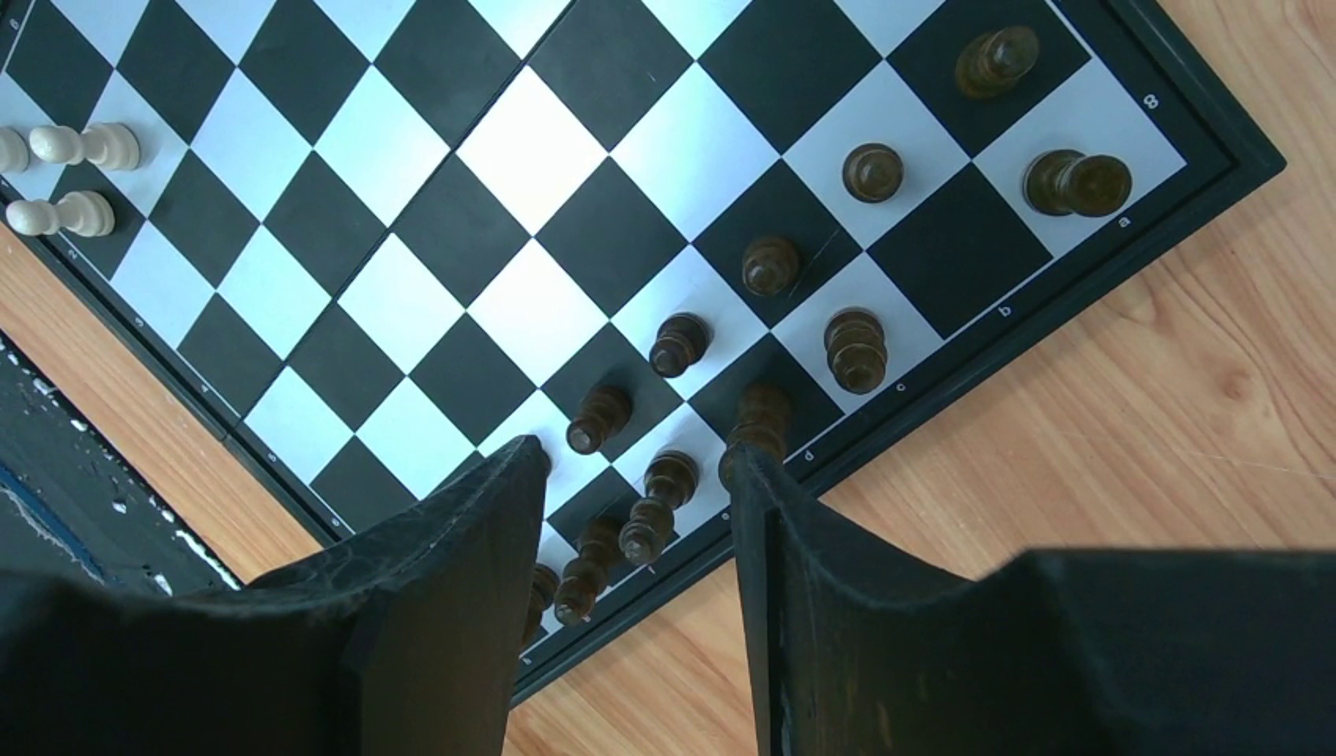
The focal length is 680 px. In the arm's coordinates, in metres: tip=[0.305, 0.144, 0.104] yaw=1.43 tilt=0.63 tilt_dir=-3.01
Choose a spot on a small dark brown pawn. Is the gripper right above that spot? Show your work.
Small dark brown pawn: pixel (1078, 185)
Where the gripper would land: (686, 373)
Error right in the image ≈ 0.094 m
Error up in the image ≈ 0.056 m
Image right, in the arm's axes = (cos(yaw), sin(yaw)) = (cos(1.43), sin(1.43)) = (0.140, 0.990)
Image up, in the arm's axes = (-sin(yaw), cos(yaw)) = (-0.990, 0.140)
Move = error right × image right + error up × image up = 0.094 × (0.140, 0.990) + 0.056 × (-0.990, 0.140) = (-0.042, 0.101) m
New position = tip + move = (0.305, 0.144) + (-0.042, 0.101) = (0.263, 0.245) m
Distance to move = √((-0.042)² + 0.101²) = 0.109 m
Lined up (within 0.02 m)? 0.109 ≥ 0.02, so no
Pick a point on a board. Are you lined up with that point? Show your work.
Board: pixel (460, 181)
Where the gripper would land: (686, 373)
Error right in the image ≈ -0.071 m
Error up in the image ≈ 0.060 m
Image right, in the arm's axes = (cos(yaw), sin(yaw)) = (cos(1.43), sin(1.43)) = (0.140, 0.990)
Image up, in the arm's axes = (-sin(yaw), cos(yaw)) = (-0.990, 0.140)
Move = error right × image right + error up × image up = -0.071 × (0.140, 0.990) + 0.060 × (-0.990, 0.140) = (-0.069, -0.062) m
New position = tip + move = (0.305, 0.144) + (-0.069, -0.062) = (0.236, 0.082) m
Distance to move = √((-0.069)² + (-0.062)²) = 0.093 m
Lined up (within 0.02 m)? 0.093 ≥ 0.02, so no
